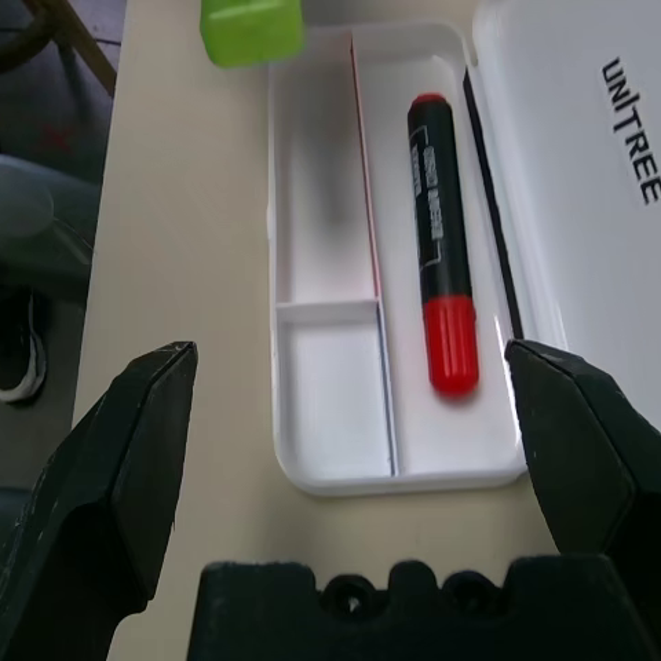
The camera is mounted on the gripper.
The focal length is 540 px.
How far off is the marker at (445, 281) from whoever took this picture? In camera coordinates, the marker at (445, 281) has a depth of 18.9cm.
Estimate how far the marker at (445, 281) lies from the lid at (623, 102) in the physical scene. The straight-line distance between the lid at (623, 102) and the marker at (445, 281) is 7.7cm.
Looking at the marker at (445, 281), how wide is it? The marker at (445, 281) is roughly 1.6cm across.
